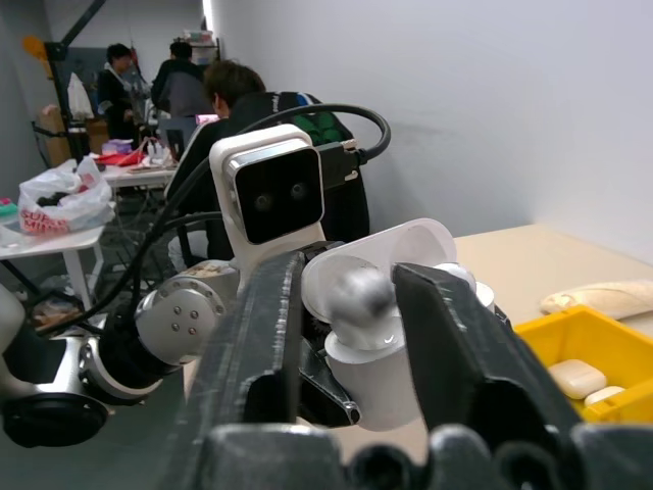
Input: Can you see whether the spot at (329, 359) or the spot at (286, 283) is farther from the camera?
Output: the spot at (329, 359)
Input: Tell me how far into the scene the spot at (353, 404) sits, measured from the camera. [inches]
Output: 4.7 inches
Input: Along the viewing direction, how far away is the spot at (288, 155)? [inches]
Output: 7.1 inches
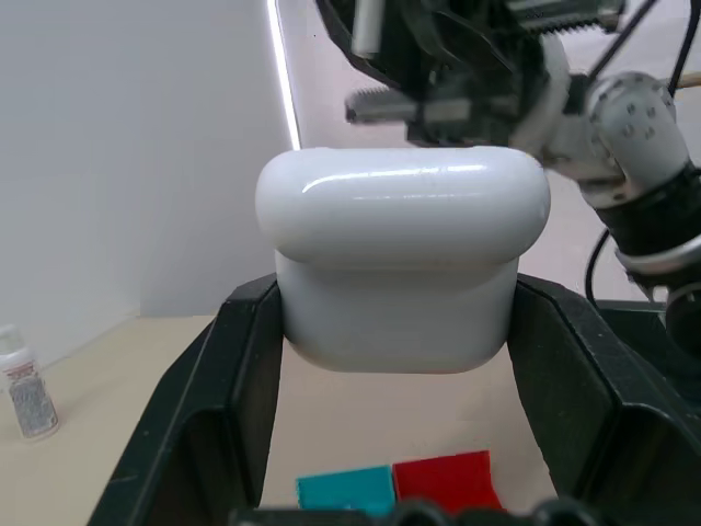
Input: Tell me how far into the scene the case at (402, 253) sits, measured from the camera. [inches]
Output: 2.9 inches
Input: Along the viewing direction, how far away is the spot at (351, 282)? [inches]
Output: 3.3 inches
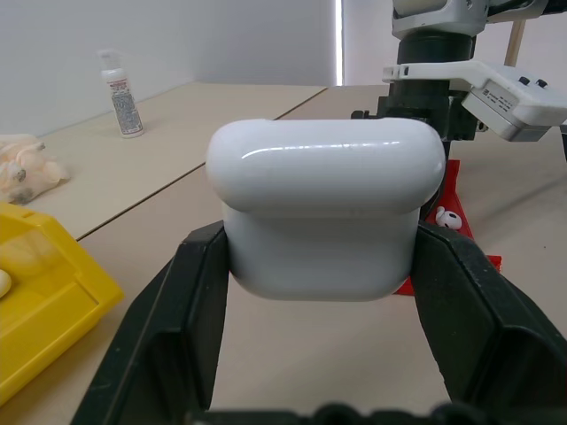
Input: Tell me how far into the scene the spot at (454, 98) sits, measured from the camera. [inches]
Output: 8.6 inches
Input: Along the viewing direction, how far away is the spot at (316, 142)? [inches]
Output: 2.9 inches
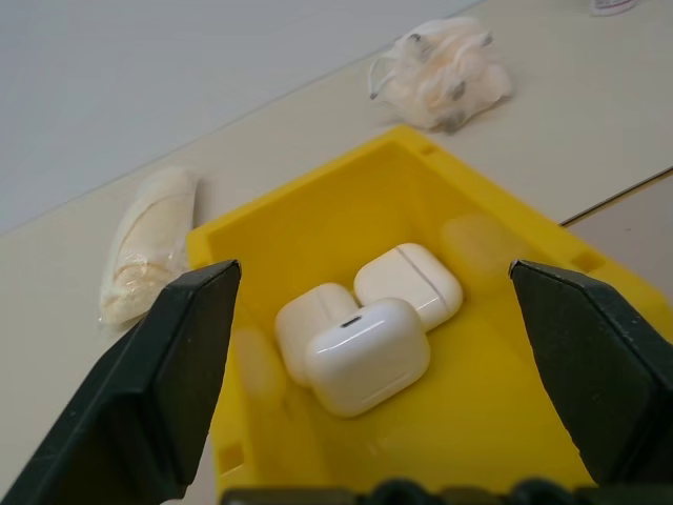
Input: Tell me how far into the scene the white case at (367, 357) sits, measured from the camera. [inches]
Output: 6.4 inches
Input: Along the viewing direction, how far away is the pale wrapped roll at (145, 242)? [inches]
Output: 11.4 inches
